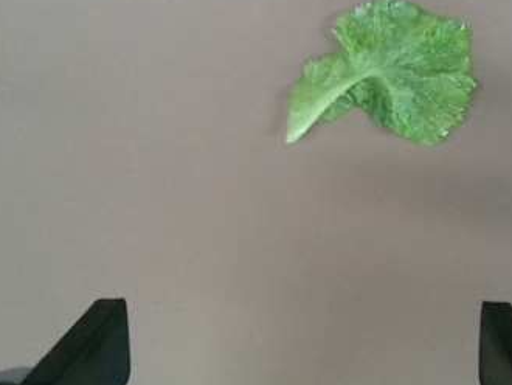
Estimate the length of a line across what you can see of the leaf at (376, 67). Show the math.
True size ≈ 14.3 cm
Endpoints: (304, 67), (471, 69)
Size in the image = √((471 − 304)² + (69 − 67)²) = 167 px
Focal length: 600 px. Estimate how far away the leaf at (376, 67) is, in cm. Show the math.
Depth = focal length × true size ÷ size in the image = 600 × 14.3 ÷ 167 = 51.4 cm
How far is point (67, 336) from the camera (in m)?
0.129
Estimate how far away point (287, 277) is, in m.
0.563
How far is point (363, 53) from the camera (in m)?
0.504
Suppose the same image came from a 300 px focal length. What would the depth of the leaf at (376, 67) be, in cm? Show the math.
Depth = focal length × true size ÷ size in the image = 300 × 14.3 ÷ 167 = 25.7 cm
